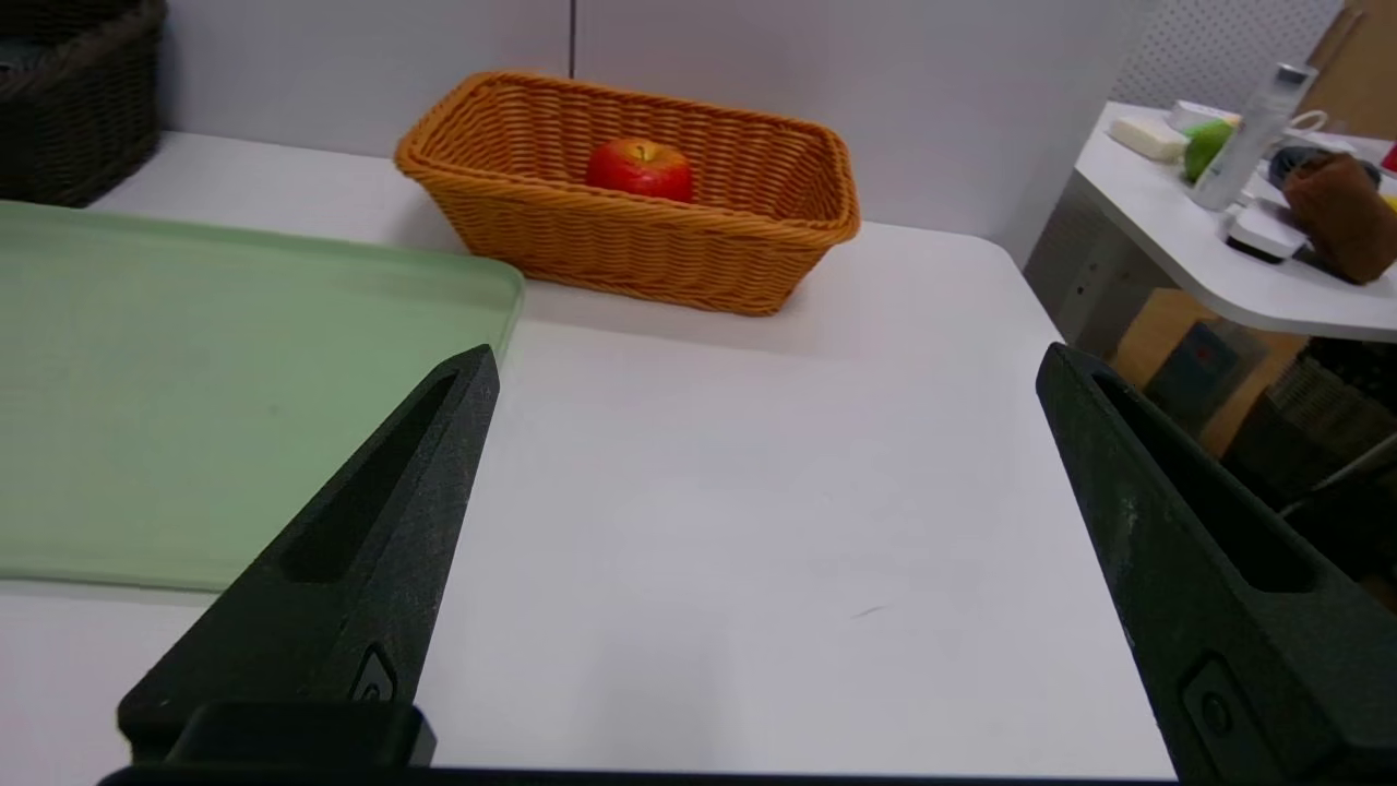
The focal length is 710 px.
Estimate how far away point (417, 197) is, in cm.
55.7
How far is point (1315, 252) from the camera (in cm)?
73.8
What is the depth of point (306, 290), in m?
0.446
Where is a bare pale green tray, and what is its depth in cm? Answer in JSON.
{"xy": [215, 350], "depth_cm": 39.4}
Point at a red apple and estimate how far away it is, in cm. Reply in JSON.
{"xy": [637, 167], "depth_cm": 47.4}
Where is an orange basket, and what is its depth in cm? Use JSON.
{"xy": [720, 254], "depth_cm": 44.8}
